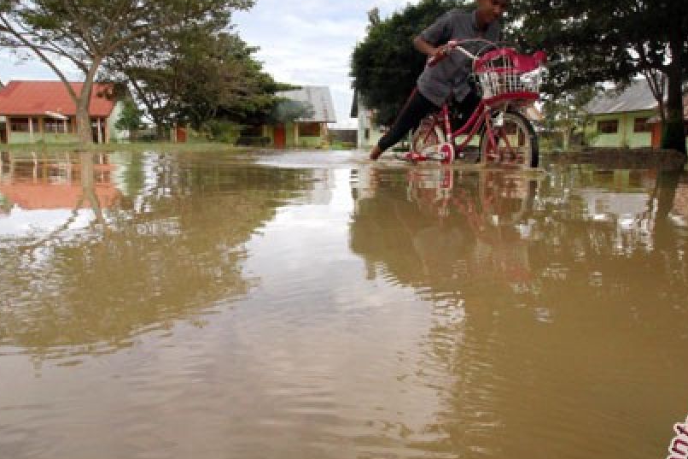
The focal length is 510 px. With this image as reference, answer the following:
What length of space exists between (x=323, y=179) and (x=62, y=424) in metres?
4.68

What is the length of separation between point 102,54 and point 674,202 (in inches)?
933

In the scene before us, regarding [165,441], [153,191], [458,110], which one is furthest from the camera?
[458,110]

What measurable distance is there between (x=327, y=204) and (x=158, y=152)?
47.1ft

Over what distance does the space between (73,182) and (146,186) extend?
94 centimetres

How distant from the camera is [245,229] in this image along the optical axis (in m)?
2.54

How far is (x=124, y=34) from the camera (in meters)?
23.3

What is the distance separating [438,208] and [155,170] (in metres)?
4.91

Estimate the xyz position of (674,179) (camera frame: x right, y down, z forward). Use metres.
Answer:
(4.05, -0.62, 6.22)

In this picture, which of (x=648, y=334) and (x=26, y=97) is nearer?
(x=648, y=334)

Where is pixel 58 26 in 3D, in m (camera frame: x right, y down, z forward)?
(-11.33, -8.03, 20.46)

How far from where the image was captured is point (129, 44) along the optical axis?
80.5 ft

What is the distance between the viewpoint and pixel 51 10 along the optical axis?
793 inches

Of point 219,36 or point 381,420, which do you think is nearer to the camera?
point 381,420

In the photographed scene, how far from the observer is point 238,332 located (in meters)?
1.23

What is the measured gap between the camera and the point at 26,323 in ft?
4.15

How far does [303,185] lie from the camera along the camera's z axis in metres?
4.90

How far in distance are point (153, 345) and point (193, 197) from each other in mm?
2819

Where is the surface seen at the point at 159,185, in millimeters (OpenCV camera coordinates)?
(-1667, -392, 4633)

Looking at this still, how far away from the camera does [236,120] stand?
4055 cm

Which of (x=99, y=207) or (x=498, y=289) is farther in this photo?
(x=99, y=207)

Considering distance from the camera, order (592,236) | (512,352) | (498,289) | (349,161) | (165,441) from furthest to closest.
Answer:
(349,161) → (592,236) → (498,289) → (512,352) → (165,441)

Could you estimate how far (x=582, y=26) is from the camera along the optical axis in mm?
14264
